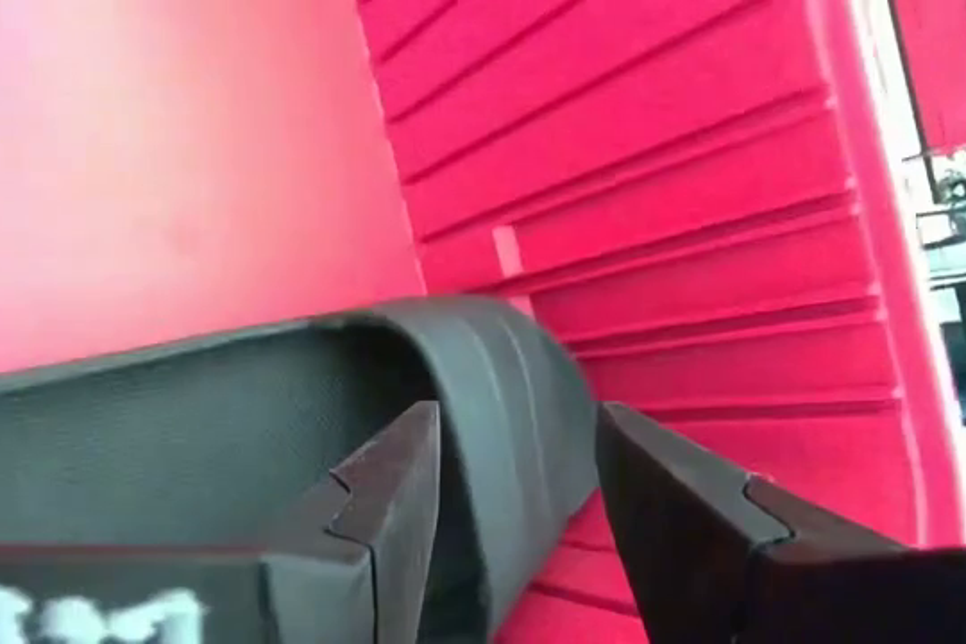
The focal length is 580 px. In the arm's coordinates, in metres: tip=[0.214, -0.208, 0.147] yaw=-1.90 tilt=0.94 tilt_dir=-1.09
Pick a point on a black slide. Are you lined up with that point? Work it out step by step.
Black slide: at (142, 455)
Spot straight below the gripper: (285, 443)
Offset right in the picture ≈ -0.039 m
Offset up in the picture ≈ -0.005 m
Picture right, in the arm's axes = (cos(yaw), sin(yaw)) = (cos(-1.90), sin(-1.90)) = (-0.323, -0.946)
Picture up, in the arm's axes = (-sin(yaw), cos(yaw)) = (0.946, -0.323)
Move = offset right × picture right + offset up × picture up = -0.039 × (-0.323, -0.946) + (-0.005) × (0.946, -0.323) = (0.008, 0.039) m
New position = tip + move = (0.214, -0.208) + (0.008, 0.039) = (0.222, -0.169) m
Distance to move = √(0.008² + 0.039²) = 0.040 m
Lined up (within 0.02 m)? 0.040 ≥ 0.02, so no
